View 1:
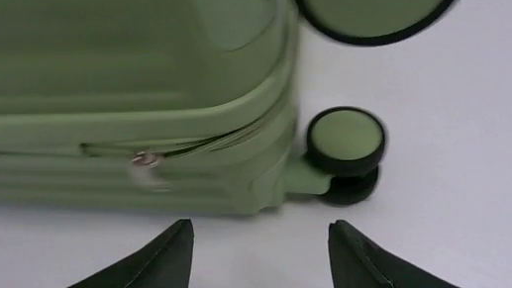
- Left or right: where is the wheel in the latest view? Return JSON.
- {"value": "right"}
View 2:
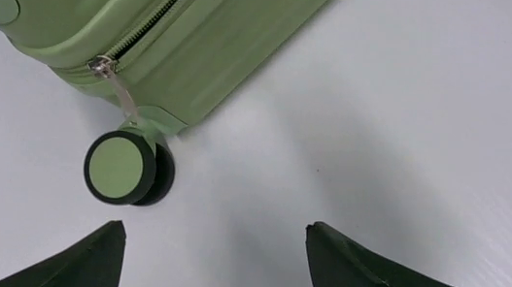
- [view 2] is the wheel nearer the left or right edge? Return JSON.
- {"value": "left"}
